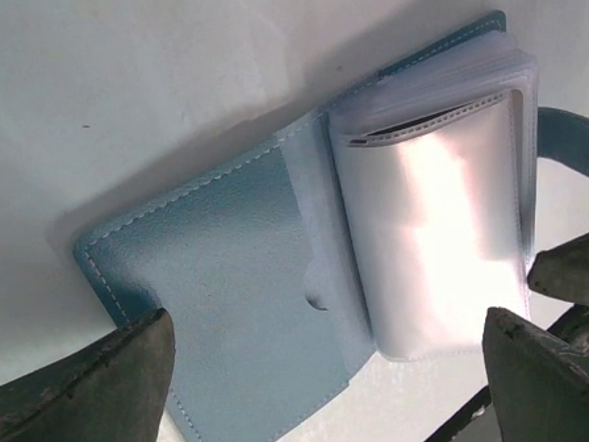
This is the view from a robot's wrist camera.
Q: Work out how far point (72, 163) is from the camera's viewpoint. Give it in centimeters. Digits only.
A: 12.8
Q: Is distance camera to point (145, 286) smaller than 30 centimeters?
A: yes
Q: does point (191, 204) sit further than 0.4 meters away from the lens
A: no
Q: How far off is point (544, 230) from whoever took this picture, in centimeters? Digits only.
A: 27.8
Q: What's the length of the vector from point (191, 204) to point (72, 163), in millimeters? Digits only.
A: 31
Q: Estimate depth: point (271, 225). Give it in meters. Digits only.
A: 0.167
